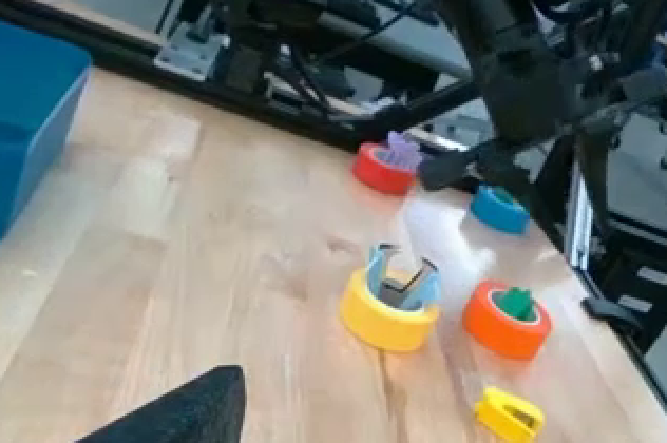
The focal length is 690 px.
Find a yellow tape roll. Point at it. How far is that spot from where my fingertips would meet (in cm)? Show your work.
Where the fingertips would meet: pixel (463, 388), depth: about 11.0 cm
Yellow tape roll: pixel (391, 328), depth: about 42.6 cm
Forward = object depth - fingertip depth = 42.6 - 11.0 = 31.6 cm
Right of the fingertips: about -1.6 cm
Down from the fingertips: about 1.8 cm
Straight-line distance = sqrt(forward^2 + right^2 + down^2) = sqrt(31.6^2 + (-1.6)^2 + 1.8^2) = 31.7 cm
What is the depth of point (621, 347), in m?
0.578
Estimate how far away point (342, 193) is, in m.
0.623
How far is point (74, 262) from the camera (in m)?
0.383
